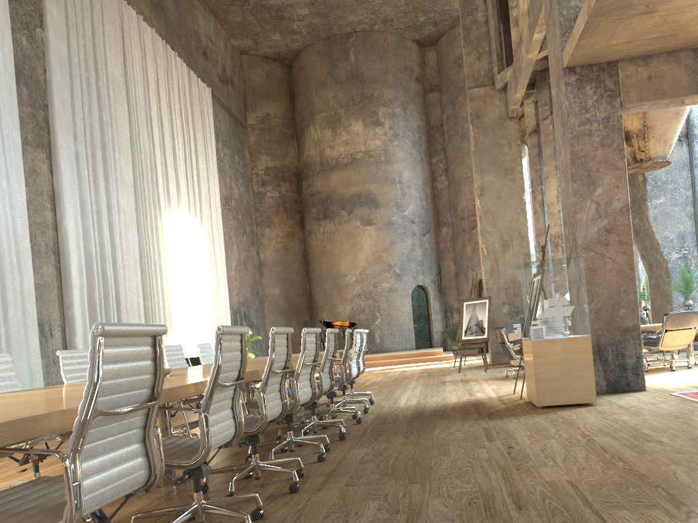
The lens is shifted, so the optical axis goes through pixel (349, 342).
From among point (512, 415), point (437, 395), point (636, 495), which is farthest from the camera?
point (437, 395)

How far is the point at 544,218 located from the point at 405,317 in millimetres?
7247

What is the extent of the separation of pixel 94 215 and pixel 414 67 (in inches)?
591

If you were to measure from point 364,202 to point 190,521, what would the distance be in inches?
734

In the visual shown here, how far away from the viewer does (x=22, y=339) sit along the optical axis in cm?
893

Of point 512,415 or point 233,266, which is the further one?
point 233,266

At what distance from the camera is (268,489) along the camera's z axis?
3796mm

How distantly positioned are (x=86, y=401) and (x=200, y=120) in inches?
656

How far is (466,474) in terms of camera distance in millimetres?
3725

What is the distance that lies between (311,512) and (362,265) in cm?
1811

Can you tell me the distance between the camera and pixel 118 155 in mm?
12144

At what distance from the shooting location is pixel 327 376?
5.71 m

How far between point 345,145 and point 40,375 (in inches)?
576

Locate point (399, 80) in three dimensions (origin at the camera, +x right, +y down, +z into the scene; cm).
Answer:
(180, -931, 2123)

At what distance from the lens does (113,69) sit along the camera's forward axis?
12252mm

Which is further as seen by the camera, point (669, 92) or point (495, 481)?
point (669, 92)

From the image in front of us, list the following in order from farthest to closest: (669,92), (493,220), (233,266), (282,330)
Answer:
(233,266) → (493,220) → (669,92) → (282,330)

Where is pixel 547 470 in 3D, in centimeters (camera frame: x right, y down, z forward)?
(121, 78, 365)

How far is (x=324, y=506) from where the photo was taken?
329 centimetres

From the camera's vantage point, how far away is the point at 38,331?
9523 millimetres

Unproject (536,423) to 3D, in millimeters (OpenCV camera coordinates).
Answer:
(1685, 732, 5375)

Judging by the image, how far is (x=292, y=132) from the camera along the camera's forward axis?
22.9m
